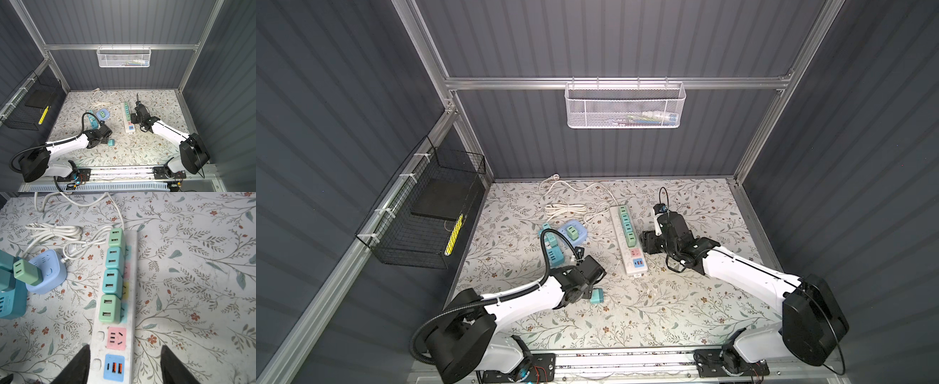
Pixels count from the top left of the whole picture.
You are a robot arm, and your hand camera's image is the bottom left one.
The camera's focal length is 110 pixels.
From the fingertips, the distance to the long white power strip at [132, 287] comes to 5 inches.
